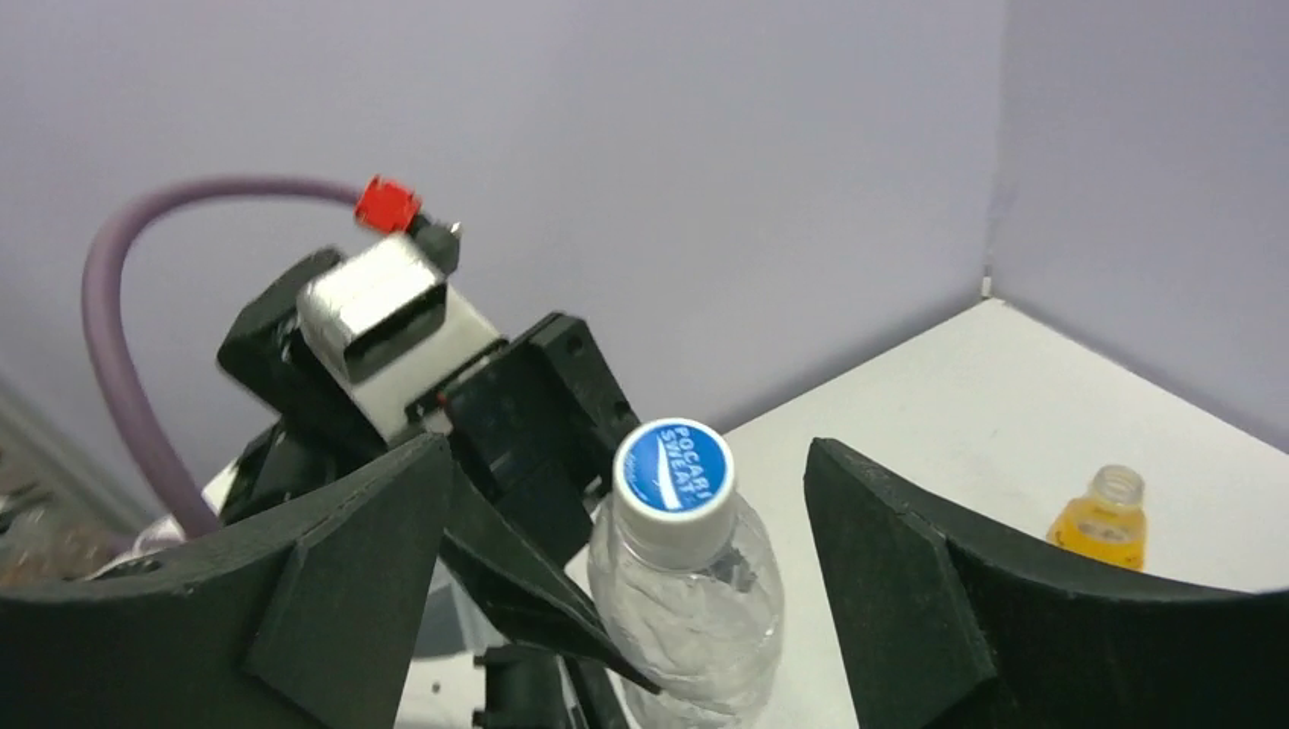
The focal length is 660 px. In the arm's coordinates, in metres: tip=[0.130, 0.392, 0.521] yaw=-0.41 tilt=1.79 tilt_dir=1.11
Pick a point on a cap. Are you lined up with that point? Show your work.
Cap: at (674, 462)
Going straight down, the gripper lands at: (652, 514)
Offset right in the picture ≈ 0.008 m
Offset up in the picture ≈ 0.007 m
Picture right, in the arm's axes = (cos(yaw), sin(yaw)) = (cos(-0.41), sin(-0.41)) = (0.917, -0.399)
Picture up, in the arm's axes = (-sin(yaw), cos(yaw)) = (0.399, 0.917)
Move = offset right × picture right + offset up × picture up = 0.008 × (0.917, -0.399) + 0.007 × (0.399, 0.917) = (0.010, 0.003) m
Goal = tip + move = (0.130, 0.392) + (0.010, 0.003) = (0.140, 0.395) m
Length of the move = √(0.010² + 0.003²) = 0.010 m
Lined up (within 0.02 m)? 0.010 < 0.02, so yes
